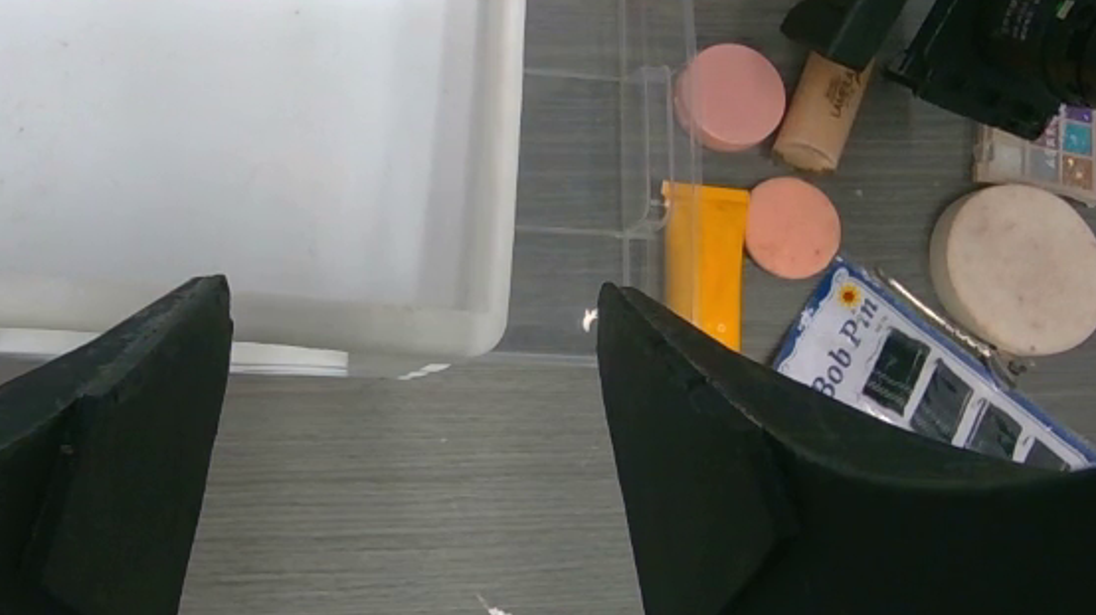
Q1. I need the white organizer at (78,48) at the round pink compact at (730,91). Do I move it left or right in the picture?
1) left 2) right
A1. 2

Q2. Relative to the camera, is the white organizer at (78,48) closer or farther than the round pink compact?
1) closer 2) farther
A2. 1

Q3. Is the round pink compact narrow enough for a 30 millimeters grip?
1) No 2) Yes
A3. 1

